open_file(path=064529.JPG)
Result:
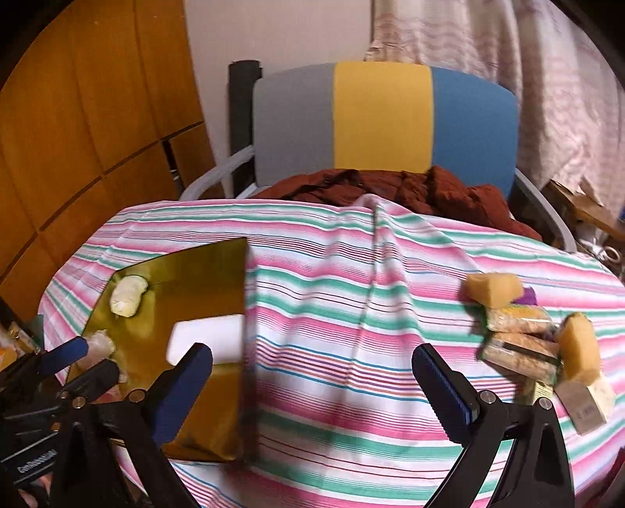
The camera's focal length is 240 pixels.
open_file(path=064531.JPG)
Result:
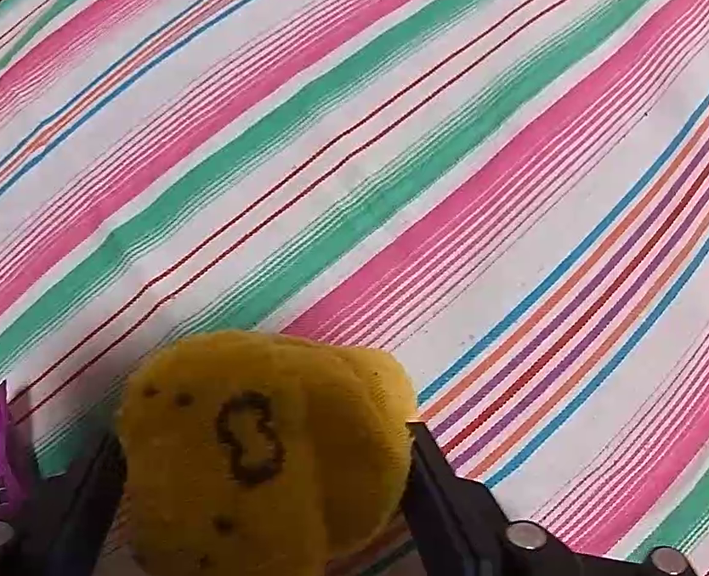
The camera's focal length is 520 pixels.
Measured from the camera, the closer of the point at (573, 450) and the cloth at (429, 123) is the point at (573, 450).
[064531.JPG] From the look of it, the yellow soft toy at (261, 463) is eighty-nine millimetres from the camera.
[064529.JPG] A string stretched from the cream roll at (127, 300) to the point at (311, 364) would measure two hundred ninety-two millimetres.
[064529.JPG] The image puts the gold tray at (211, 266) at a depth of three hundred forty-seven millimetres.
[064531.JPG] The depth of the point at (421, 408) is one hundred forty-two millimetres.
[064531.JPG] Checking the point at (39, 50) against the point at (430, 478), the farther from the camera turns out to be the point at (39, 50).
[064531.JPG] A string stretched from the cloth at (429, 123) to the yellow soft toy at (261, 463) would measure one hundred twenty-five millimetres.
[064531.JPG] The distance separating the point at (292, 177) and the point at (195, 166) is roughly thirty-five millimetres.
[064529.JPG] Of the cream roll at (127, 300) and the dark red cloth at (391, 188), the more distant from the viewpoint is the dark red cloth.
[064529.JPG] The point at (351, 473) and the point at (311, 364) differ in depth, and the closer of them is the point at (351, 473).
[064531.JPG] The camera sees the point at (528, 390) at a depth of one hundred forty-two millimetres.
